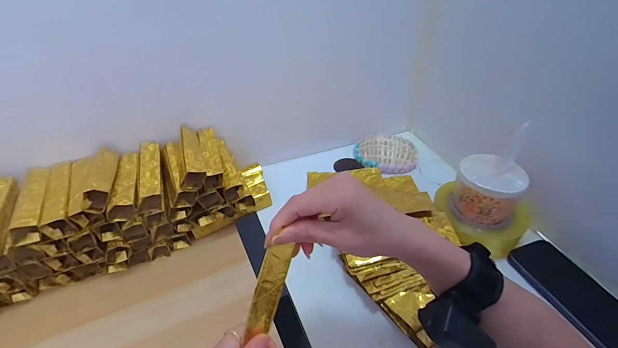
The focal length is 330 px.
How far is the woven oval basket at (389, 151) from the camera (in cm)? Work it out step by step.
Edges: (353, 150), (418, 158)
Actual size ≈ 12.9 cm
Size in the image = sqrt((418 - 353)^2 + (158 - 150)^2) = 65 px
Distance = focal length * actual size / size in the image = 330 * 12.9 / 65 = 65.5 cm
